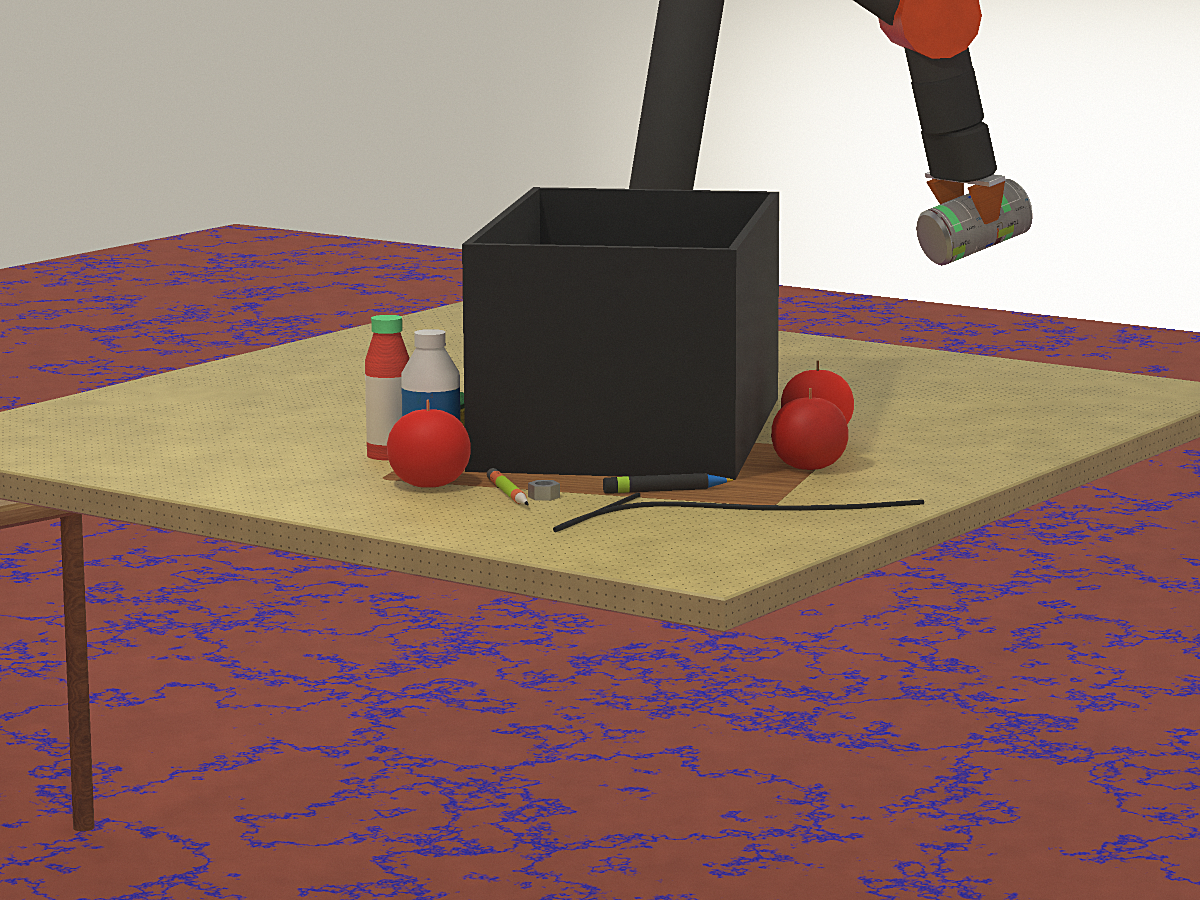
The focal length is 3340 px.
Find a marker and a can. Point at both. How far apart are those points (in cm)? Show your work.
Marker: at (661, 483), depth: about 310.7 cm
Can: at (967, 228), depth: about 375.8 cm
Offset across the image: about 45.3 cm
Depth offset = 375.8 - 310.7 = 65.1 cm
Total distance = sqrt(offset across the image^2 + depth offset^2) = sqrt(45.3^2 + 65.1^2) = 79.3 cm
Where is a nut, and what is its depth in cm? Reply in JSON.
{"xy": [544, 490], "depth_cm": 308.0}
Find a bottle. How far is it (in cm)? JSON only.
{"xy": [383, 382], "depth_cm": 323.2}
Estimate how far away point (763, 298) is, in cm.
335.4
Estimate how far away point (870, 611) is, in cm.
545.6
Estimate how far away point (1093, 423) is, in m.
3.397
